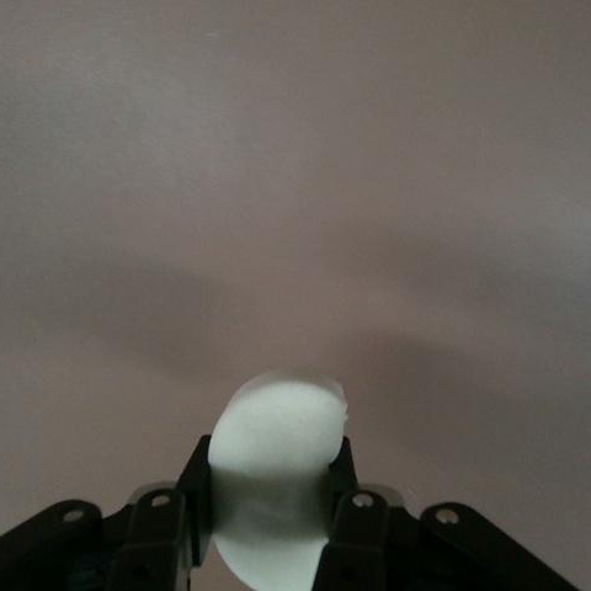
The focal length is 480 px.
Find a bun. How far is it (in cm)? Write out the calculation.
Location: (273, 463)
Opposite edges: (211, 469), (321, 489)
Size in the image = √((321 − 211)² + (489 − 469)²) = 112 px
Physical size ≈ 3.3 cm
Depth = focal length × physical size / size in the image = 480 × 3.3 / 112 = 14.1 cm
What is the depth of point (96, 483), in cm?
30.8
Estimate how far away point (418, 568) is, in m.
0.106
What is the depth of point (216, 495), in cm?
14.0
